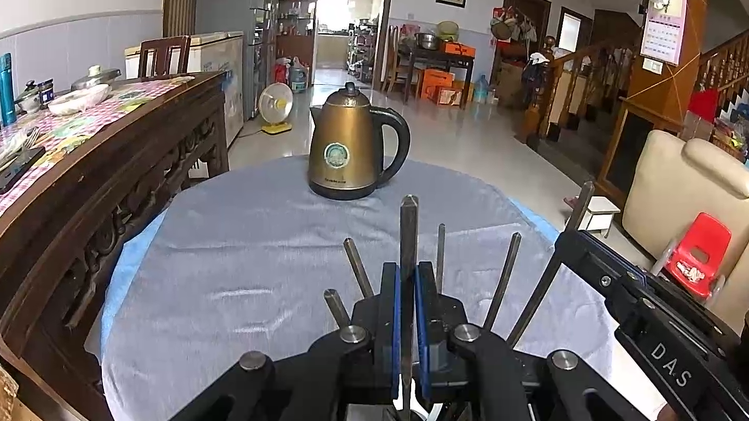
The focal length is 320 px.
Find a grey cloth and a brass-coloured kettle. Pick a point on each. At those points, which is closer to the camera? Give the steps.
Grey cloth: at (245, 253), depth ≈ 47.2 cm
Brass-coloured kettle: at (345, 169), depth ≈ 63.5 cm
Compare the depths: 47.2 < 63.5
Closer to the camera: grey cloth
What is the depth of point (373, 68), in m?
4.614
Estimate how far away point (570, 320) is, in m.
0.426
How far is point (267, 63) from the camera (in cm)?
327.9
